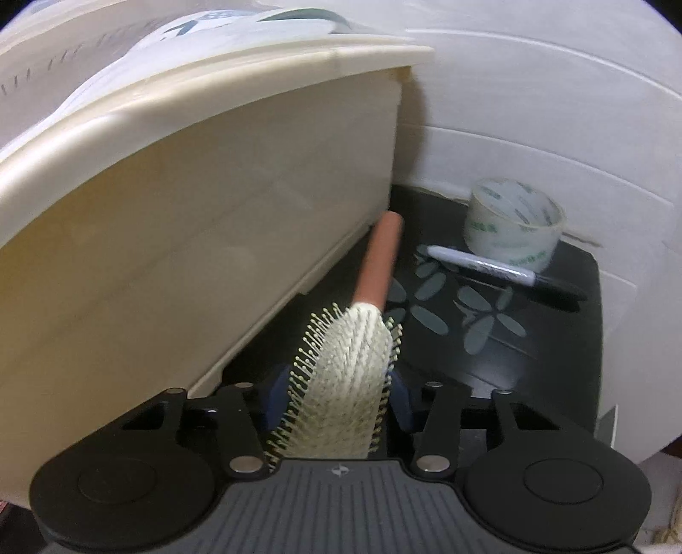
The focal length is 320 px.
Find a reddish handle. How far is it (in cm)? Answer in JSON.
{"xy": [380, 259], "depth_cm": 22.9}
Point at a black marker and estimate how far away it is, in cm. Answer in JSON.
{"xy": [507, 268], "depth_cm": 22.5}
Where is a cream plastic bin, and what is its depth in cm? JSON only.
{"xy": [191, 221], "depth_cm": 12.2}
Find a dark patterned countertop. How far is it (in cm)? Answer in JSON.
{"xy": [490, 353], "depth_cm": 18.9}
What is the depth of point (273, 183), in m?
0.158
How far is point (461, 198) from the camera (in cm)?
31.7
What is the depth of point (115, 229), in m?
0.089
